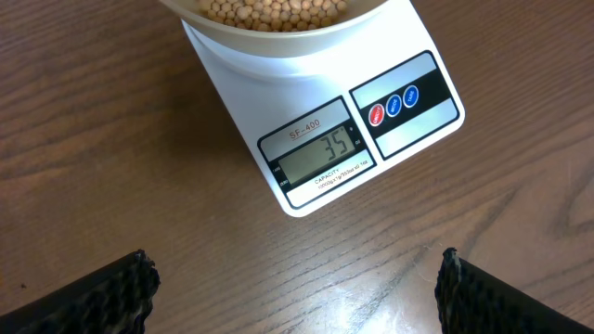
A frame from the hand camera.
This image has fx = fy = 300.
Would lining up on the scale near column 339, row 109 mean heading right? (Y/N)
Y.
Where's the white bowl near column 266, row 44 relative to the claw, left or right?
That's left.
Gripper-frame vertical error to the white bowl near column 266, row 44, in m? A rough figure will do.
Go 0.06 m up.
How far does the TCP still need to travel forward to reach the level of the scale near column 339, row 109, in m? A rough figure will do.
Around 0.14 m to go.
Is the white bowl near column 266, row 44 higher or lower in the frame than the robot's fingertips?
In the frame, the white bowl near column 266, row 44 appears higher than the robot's fingertips.
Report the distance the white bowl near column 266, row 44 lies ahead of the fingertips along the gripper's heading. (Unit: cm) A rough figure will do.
8 cm in the pointing direction.
